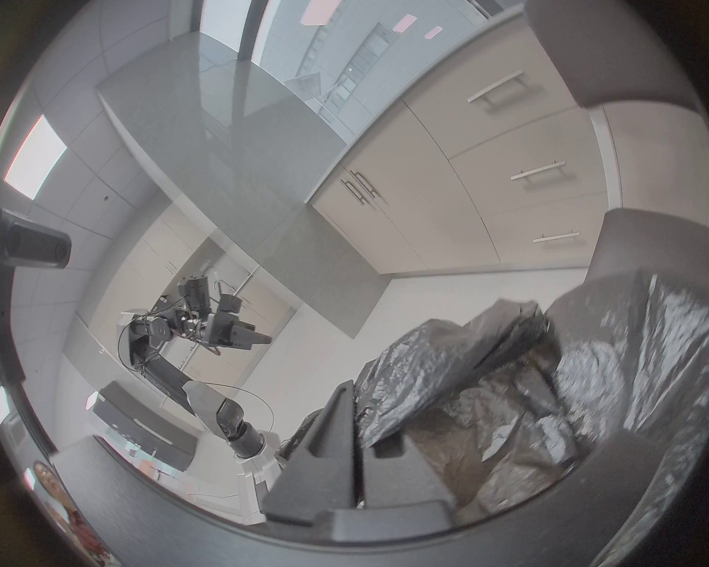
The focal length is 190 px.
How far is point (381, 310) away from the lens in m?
1.220

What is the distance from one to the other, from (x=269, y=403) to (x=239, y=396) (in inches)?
39.79

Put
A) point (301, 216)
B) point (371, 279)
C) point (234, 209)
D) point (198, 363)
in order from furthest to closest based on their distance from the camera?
point (198, 363) > point (371, 279) > point (301, 216) > point (234, 209)

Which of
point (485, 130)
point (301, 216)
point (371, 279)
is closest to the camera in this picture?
point (485, 130)

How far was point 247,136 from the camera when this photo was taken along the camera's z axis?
0.870 meters

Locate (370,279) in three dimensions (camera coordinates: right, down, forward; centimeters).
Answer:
(11.6, -2.2, 127.5)

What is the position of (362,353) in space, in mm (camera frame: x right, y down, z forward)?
(50, 406, 1056)

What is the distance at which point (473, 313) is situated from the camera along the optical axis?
0.721 meters

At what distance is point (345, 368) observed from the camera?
3.497 ft

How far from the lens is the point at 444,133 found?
1.325 ft

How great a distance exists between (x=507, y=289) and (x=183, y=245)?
10.577ft

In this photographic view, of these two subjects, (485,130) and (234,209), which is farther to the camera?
(234,209)

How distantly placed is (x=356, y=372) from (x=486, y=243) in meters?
0.882

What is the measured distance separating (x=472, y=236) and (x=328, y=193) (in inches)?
27.39

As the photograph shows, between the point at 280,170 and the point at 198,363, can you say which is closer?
the point at 280,170

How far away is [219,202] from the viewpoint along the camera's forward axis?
2.697 feet

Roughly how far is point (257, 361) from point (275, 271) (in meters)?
1.862

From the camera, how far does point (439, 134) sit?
414 mm

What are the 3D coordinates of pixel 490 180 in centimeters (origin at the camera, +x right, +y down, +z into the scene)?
(39.4, -29.2, 43.2)

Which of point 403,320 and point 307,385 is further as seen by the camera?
point 307,385

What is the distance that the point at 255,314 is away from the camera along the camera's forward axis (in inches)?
88.74

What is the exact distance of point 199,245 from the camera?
6.881 ft

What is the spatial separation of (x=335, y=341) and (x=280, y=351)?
37.60 inches
